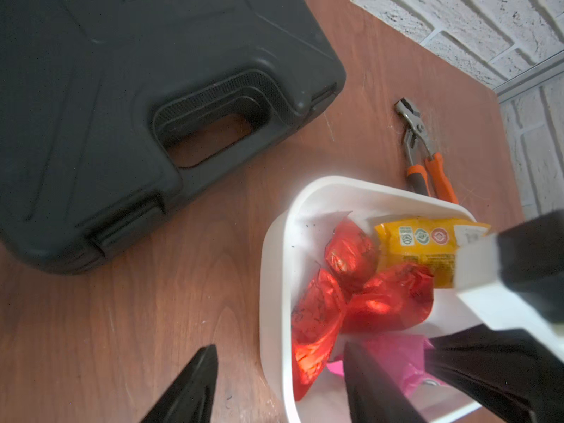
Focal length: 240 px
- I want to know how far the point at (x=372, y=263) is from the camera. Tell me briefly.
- Looks like 8.5 inches.
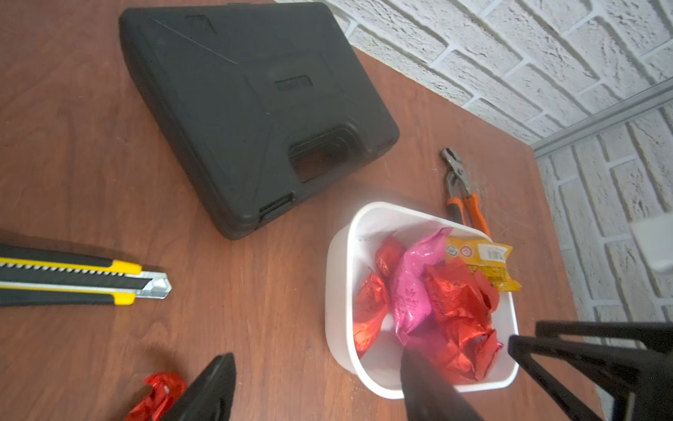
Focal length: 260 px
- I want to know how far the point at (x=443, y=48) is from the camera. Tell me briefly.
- Looks like 19.2 inches.
